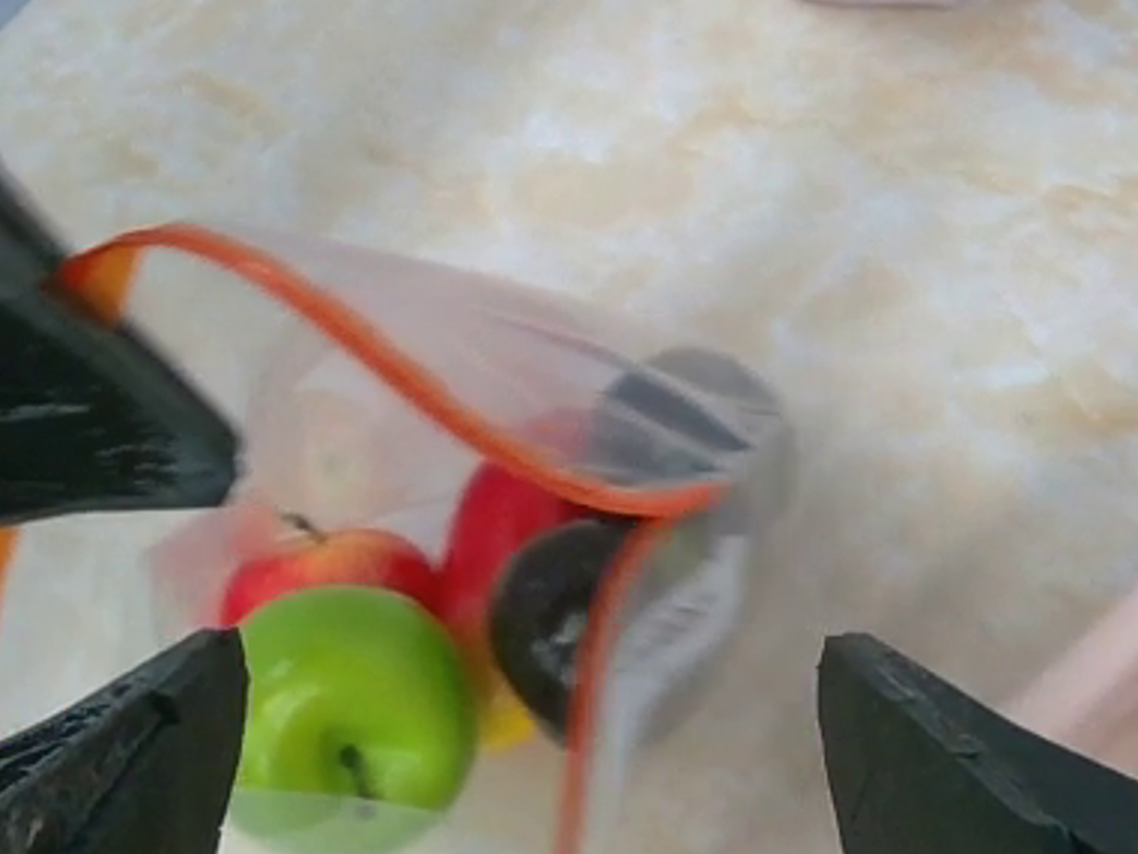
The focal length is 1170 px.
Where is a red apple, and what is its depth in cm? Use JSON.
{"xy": [321, 556], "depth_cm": 38.0}
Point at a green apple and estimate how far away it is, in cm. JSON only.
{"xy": [362, 712], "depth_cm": 30.9}
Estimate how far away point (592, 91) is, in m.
0.52
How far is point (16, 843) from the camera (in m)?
0.09
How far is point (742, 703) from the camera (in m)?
0.42
